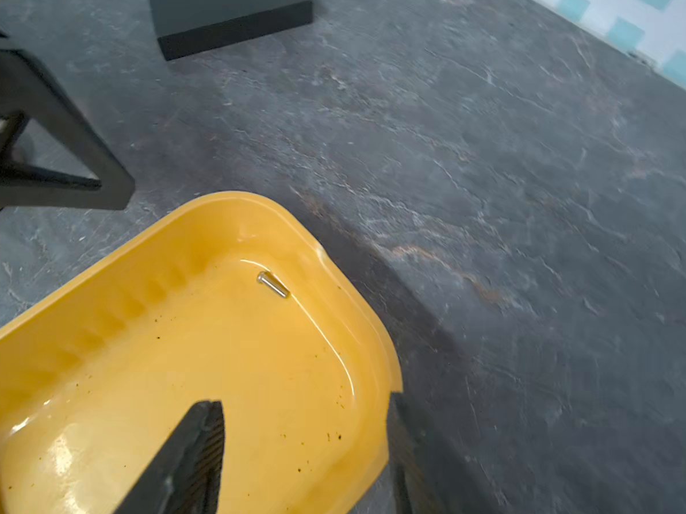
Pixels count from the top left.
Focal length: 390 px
Compute the distance along the gripper's forward axis from the finger tips to the black block at (223, 3). About 37.9 cm.
what correction lines the end effector up with the black block at (223, 3)? horizontal and vertical 8.7 cm to the left and 8.7 cm up, then it's aligned.
